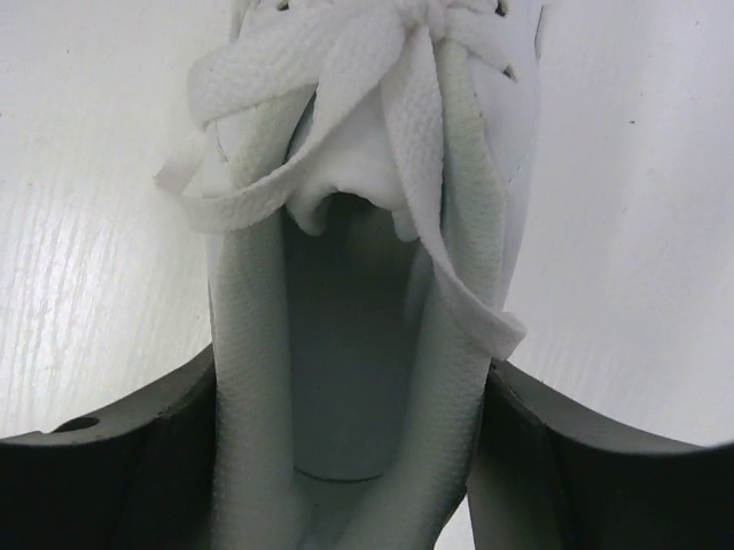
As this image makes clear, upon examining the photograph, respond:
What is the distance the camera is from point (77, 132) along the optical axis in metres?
0.174

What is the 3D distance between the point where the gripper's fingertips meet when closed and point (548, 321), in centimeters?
8.6

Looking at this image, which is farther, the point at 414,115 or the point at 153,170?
the point at 153,170

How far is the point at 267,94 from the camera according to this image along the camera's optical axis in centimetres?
9.0

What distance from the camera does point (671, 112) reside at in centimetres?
17.8

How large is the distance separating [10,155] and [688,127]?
0.269m

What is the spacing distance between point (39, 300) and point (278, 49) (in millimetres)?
155

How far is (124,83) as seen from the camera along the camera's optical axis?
0.172 meters

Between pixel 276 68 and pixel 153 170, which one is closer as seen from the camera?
pixel 276 68

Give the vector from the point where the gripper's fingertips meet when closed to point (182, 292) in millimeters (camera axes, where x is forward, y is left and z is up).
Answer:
(31, 70, 15)

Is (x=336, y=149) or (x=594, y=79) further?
(x=594, y=79)

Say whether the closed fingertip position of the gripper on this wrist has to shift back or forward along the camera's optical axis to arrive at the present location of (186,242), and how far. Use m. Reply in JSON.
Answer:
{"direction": "forward", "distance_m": 0.030}

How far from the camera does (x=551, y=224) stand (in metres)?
0.181

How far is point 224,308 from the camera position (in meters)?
0.096

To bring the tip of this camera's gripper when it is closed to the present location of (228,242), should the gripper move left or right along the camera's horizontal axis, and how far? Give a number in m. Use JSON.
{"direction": "left", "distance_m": 0.025}

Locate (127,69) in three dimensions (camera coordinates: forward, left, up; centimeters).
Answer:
(17.2, 9.3, 8.1)

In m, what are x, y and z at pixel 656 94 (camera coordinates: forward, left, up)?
(0.177, -0.116, 0.074)

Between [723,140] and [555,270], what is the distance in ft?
0.280

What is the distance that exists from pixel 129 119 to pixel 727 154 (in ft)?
0.785

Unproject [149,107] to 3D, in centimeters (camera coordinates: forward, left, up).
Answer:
(17.4, 8.5, 6.7)

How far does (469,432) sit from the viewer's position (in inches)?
2.72

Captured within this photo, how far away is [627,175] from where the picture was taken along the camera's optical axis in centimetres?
18.0

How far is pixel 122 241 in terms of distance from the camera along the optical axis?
17.8cm

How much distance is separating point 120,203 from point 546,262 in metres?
0.172

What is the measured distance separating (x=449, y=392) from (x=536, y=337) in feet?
0.355
